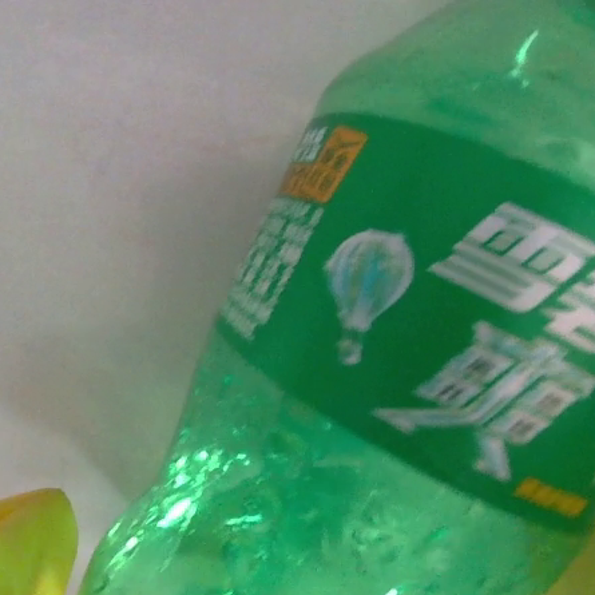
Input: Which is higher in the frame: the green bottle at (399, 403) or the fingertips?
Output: The green bottle at (399, 403).
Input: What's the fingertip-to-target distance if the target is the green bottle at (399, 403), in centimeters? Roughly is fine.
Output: About 5 cm.
